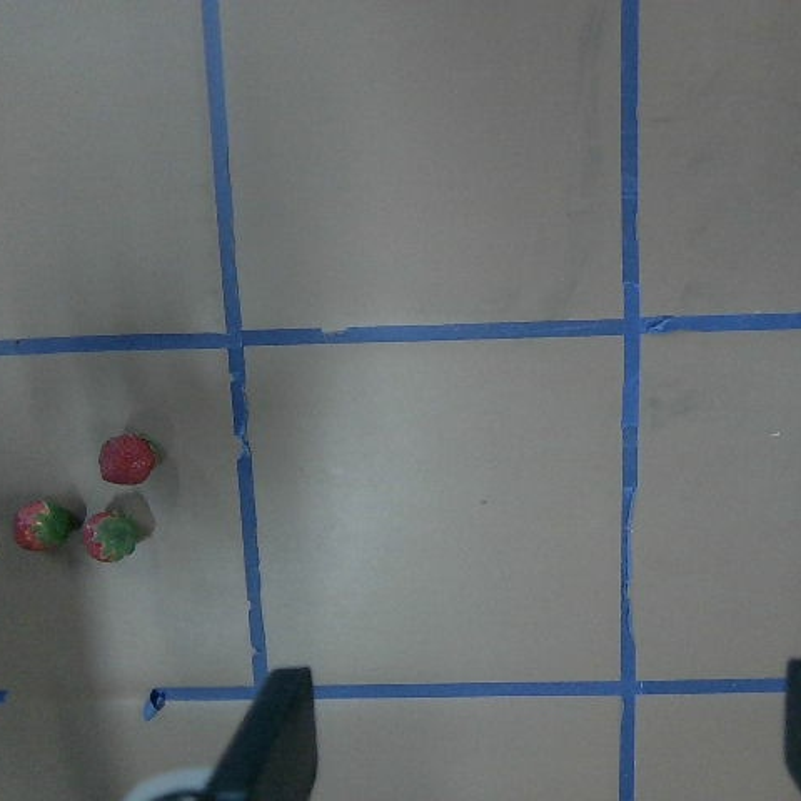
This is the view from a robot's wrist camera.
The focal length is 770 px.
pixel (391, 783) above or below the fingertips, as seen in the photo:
below
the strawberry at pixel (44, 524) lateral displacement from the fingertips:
0.29 meters left
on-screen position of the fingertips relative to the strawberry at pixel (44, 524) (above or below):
below
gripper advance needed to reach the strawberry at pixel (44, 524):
0.31 meters
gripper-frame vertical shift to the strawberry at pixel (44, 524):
0.05 meters down
